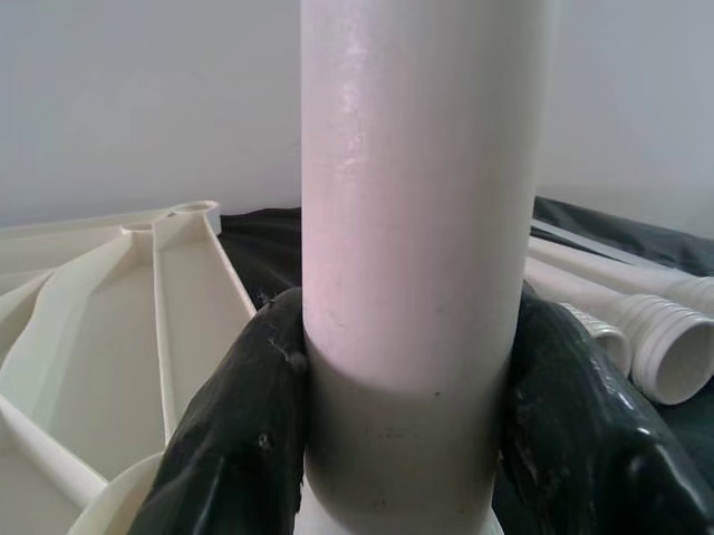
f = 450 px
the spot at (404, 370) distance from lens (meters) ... 0.064
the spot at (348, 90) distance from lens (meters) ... 0.060
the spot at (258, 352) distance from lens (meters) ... 0.067
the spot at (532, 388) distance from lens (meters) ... 0.065
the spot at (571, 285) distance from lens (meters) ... 0.246
